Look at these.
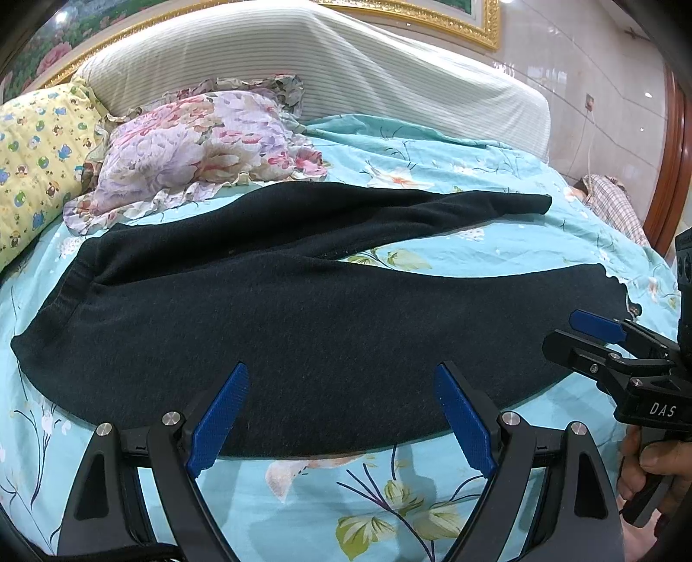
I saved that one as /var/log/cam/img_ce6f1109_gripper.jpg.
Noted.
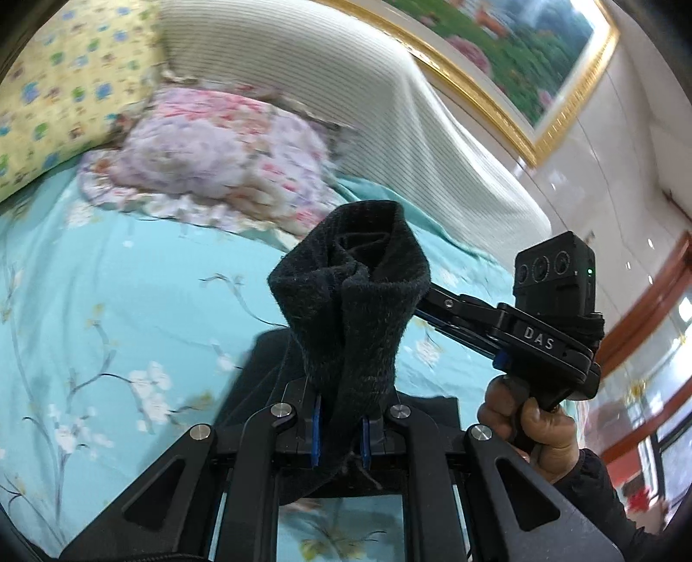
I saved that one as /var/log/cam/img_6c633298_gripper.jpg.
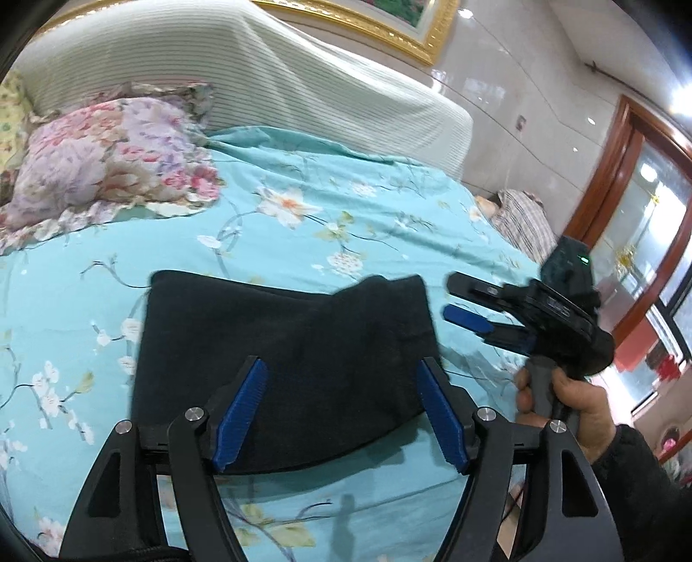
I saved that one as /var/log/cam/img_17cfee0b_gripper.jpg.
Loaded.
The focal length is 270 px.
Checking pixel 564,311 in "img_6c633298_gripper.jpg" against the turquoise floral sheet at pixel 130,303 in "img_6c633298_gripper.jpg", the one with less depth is pixel 564,311 in "img_6c633298_gripper.jpg".
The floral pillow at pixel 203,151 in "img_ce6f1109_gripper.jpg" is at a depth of 13.0 inches.
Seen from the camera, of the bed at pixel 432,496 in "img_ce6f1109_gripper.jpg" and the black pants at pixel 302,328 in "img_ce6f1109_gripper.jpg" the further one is the black pants.
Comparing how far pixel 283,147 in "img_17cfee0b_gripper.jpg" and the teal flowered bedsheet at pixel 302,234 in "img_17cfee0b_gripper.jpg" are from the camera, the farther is pixel 283,147 in "img_17cfee0b_gripper.jpg".
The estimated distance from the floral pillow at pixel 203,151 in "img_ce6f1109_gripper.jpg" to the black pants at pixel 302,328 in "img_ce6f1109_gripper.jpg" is 13.3 inches.
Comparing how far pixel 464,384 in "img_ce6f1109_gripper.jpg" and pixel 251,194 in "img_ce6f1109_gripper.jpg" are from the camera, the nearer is pixel 464,384 in "img_ce6f1109_gripper.jpg".
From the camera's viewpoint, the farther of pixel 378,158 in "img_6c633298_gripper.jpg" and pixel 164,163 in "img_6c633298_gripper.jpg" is pixel 378,158 in "img_6c633298_gripper.jpg".
